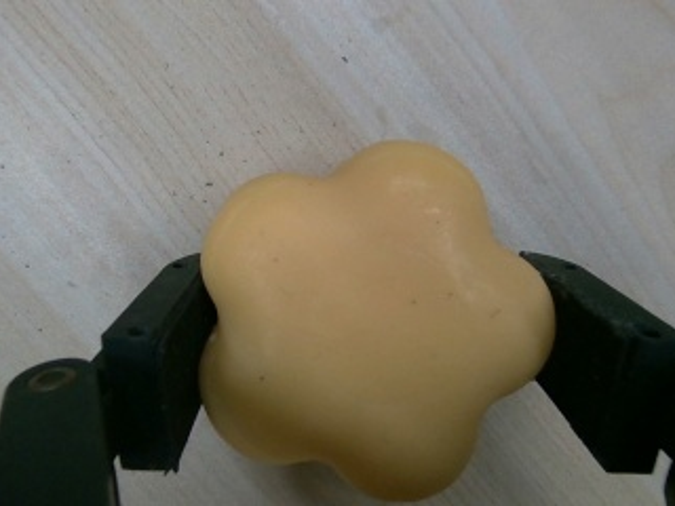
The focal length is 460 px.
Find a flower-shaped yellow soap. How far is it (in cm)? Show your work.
Pixel: (384, 329)
Edge pixels: (221, 317), (554, 323)
Size in the image = √((554 - 221)² + (323 - 317)²) = 333 px
Real size ≈ 5.6 cm
Depth = focal length × real size / size in the image = 460 × 5.6 / 333 = 7.7 cm
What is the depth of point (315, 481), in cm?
11.0
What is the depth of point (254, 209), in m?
0.07
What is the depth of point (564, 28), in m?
0.11
